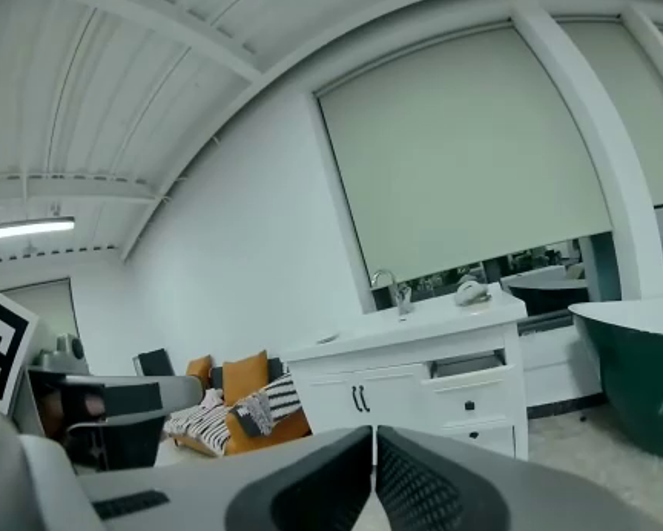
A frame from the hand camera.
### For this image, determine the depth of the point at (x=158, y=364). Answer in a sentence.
The distance from the camera to the point at (x=158, y=364) is 114.2 inches.

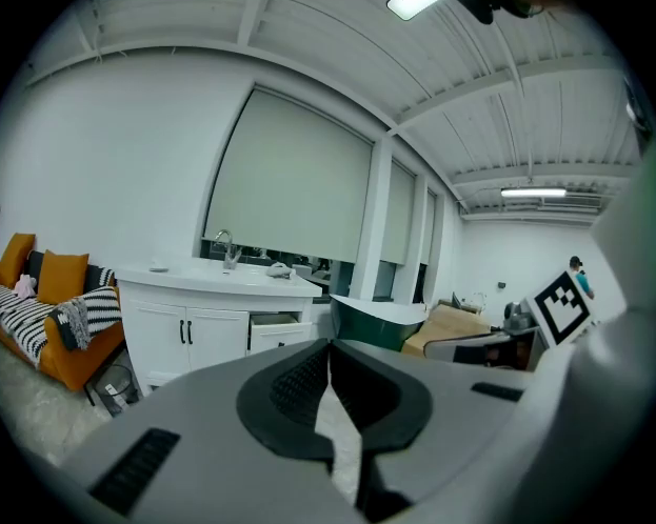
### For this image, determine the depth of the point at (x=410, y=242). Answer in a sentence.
The distance from the camera to the point at (x=410, y=242) is 95.9 inches.

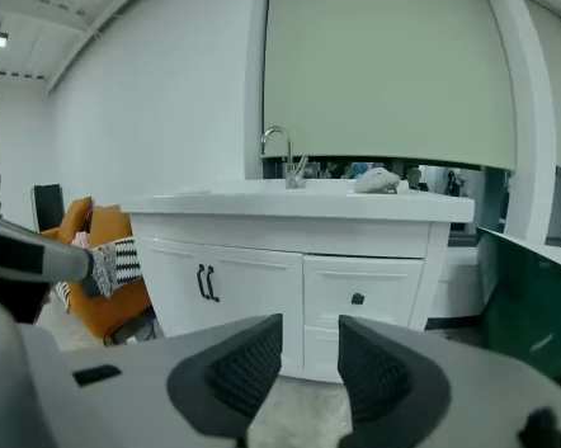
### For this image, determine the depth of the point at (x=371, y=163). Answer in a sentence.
The distance from the camera to the point at (x=371, y=163) is 39.6 inches.

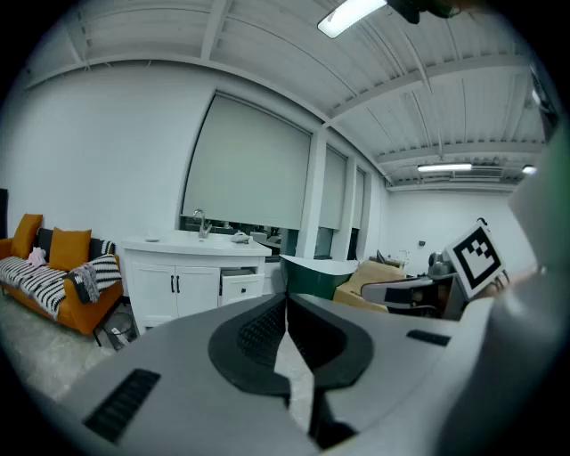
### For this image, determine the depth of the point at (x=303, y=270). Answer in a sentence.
The distance from the camera to the point at (x=303, y=270) is 48.9 inches.

